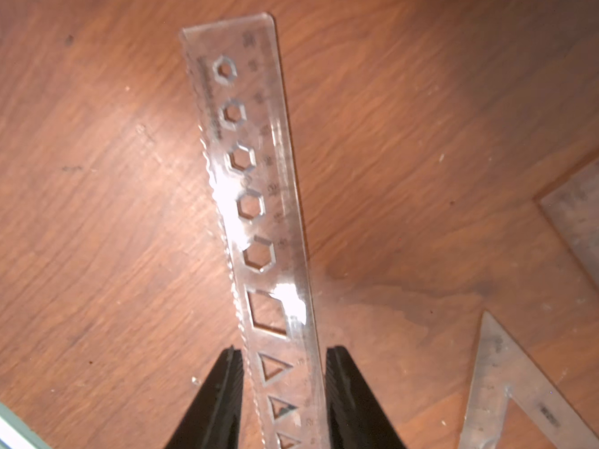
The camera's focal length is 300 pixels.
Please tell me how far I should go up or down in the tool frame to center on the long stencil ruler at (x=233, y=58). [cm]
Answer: up by 8.1 centimetres
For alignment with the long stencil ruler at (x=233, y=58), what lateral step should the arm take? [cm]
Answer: left by 2.0 centimetres
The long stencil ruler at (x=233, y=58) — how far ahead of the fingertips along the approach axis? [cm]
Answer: 4.7 centimetres
